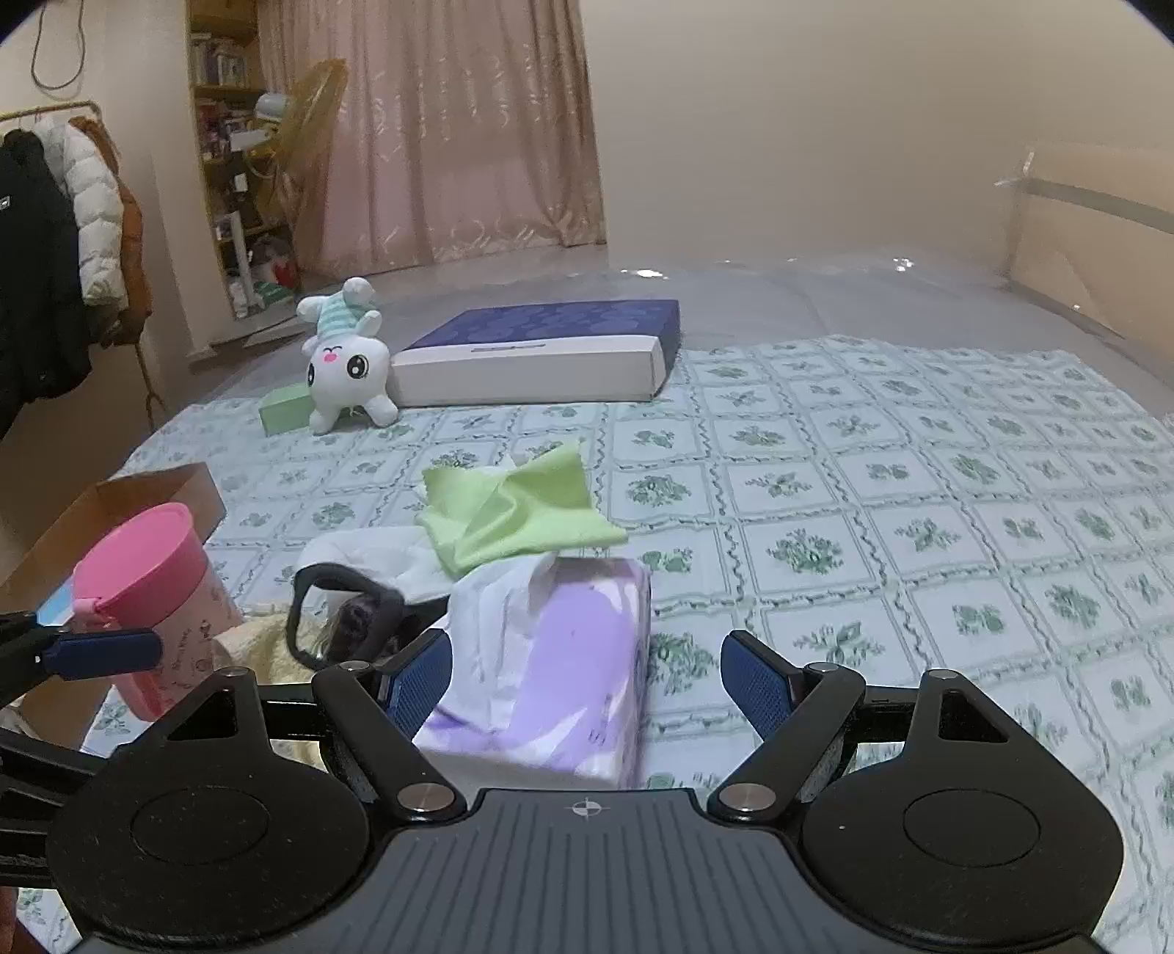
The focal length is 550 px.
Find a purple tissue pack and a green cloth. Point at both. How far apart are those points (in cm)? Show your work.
Purple tissue pack: pixel (566, 661), depth ≈ 22.1 cm
Green cloth: pixel (507, 507), depth ≈ 27.7 cm
Gap in the image plane ≈ 7.1 cm
Depth gap = 27.7 - 22.1 = 5.6 cm
Distance = sqrt(gap in the image plane^2 + depth gap^2) = sqrt(7.1^2 + 5.6^2) = 9.0 cm
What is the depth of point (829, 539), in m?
0.37
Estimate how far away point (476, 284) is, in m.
1.46
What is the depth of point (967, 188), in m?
1.09
